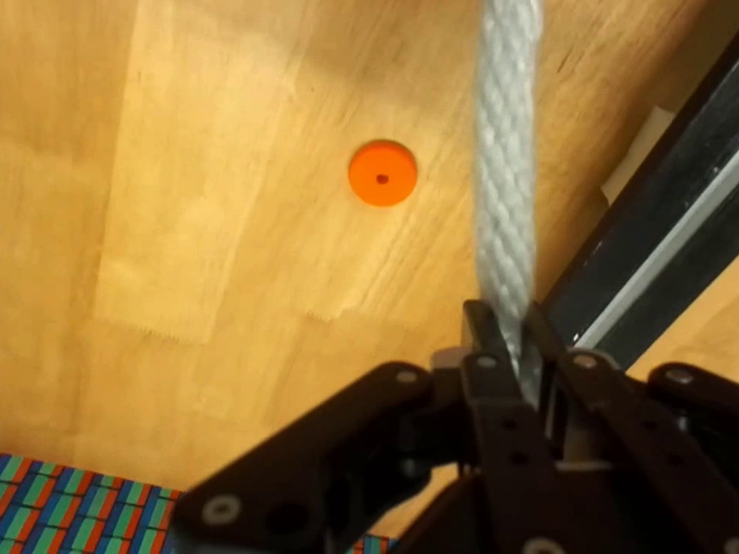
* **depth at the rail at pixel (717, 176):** 23.9 centimetres
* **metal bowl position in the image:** not in this picture
